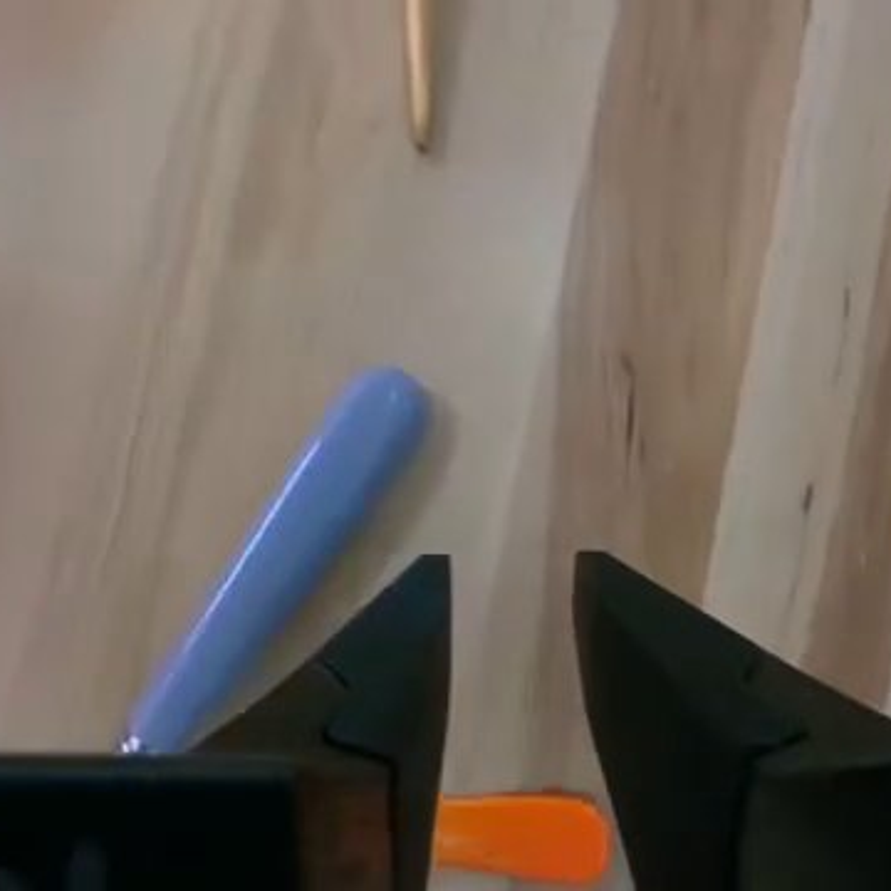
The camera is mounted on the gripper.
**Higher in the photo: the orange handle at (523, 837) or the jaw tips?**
The jaw tips

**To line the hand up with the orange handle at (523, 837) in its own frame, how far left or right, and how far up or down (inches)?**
0.2 right, then 2.5 down

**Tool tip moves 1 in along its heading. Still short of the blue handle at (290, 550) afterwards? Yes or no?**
Yes

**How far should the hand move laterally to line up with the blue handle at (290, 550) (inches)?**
1.6 left

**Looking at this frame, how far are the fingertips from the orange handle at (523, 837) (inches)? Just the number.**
2.7

